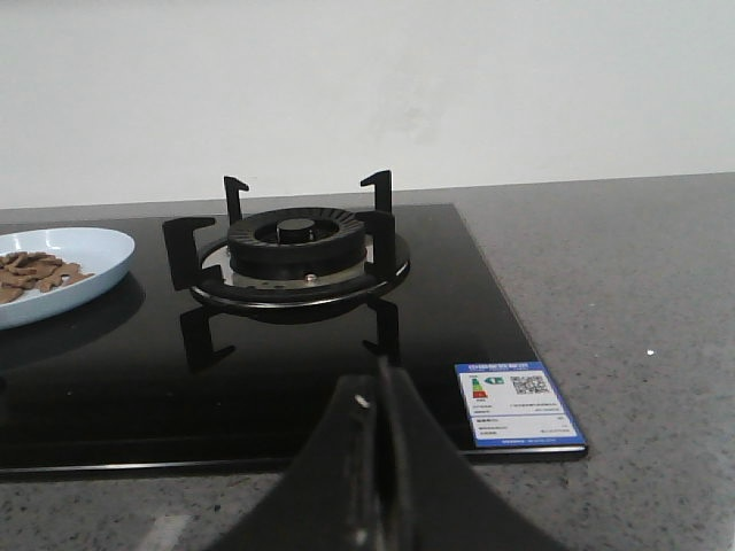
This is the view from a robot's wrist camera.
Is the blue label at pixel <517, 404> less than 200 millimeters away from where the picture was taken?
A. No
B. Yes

A. No

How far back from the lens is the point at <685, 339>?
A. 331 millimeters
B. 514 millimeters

A. 331 millimeters

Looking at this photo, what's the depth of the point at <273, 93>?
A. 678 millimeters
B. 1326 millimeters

A. 678 millimeters

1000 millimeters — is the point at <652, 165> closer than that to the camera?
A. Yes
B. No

A. Yes

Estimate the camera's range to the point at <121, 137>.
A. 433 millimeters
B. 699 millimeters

B. 699 millimeters

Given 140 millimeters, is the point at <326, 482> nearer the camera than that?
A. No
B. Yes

B. Yes

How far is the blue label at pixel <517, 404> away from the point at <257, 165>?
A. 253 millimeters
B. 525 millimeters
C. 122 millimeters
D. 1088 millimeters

B. 525 millimeters

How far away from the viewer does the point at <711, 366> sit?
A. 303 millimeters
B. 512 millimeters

A. 303 millimeters

